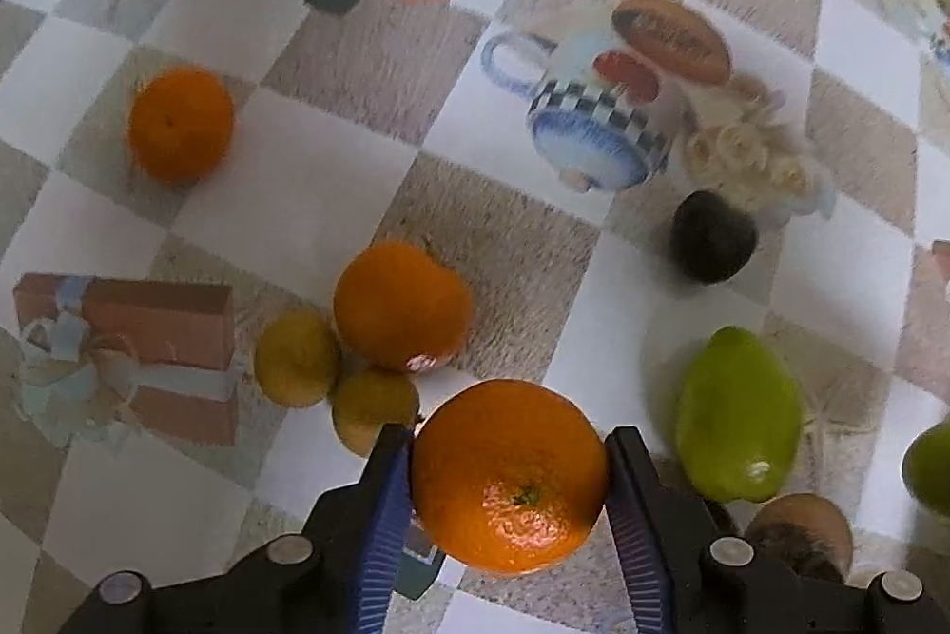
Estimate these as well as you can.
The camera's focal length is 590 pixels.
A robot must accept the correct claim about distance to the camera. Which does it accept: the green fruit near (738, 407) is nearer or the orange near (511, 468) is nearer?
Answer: the orange is nearer
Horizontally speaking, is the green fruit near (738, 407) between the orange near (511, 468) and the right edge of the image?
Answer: yes
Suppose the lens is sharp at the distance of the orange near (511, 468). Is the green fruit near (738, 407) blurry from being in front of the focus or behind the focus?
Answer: behind the focus
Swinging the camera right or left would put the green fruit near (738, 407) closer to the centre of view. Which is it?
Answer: right
